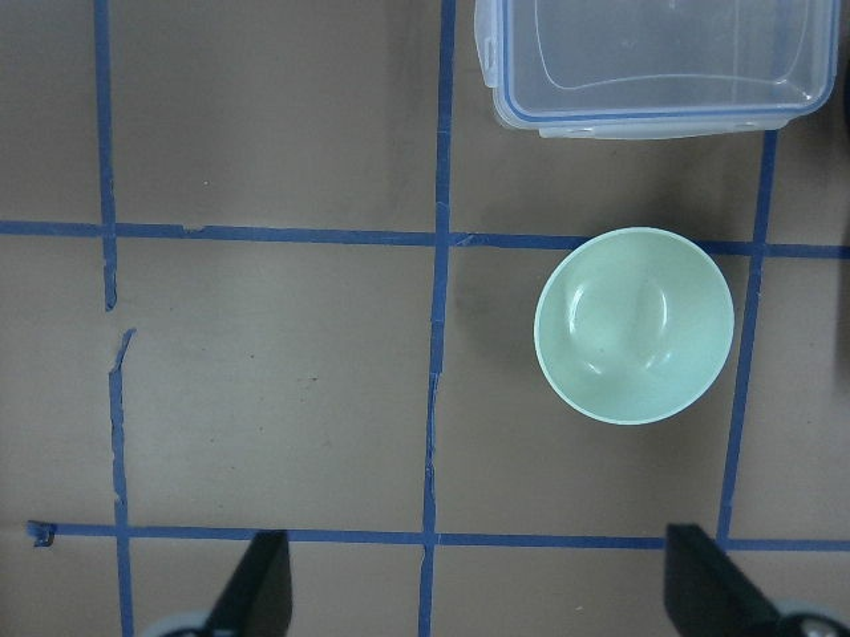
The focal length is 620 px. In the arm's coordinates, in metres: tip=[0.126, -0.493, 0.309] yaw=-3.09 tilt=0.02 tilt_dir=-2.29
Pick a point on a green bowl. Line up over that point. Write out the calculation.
Green bowl: at (635, 317)
Going straight down, the gripper lands at: (439, 354)
Offset right in the picture ≈ 0.149 m
Offset up in the picture ≈ 0.025 m
Picture right, in the arm's axes = (cos(yaw), sin(yaw)) = (cos(-3.09), sin(-3.09)) = (-0.999, -0.052)
Picture up, in the arm's axes = (-sin(yaw), cos(yaw)) = (0.052, -0.999)
Move = offset right × picture right + offset up × picture up = 0.149 × (-0.999, -0.052) + 0.025 × (0.052, -0.999) = (-0.148, -0.033) m
Target = tip + move = (0.126, -0.493) + (-0.148, -0.033) = (-0.022, -0.526) m
Distance to move = √((-0.148)² + (-0.033)²) = 0.152 m
Lined up before the move (within 0.02 m)? 0.152 ≥ 0.02, so no
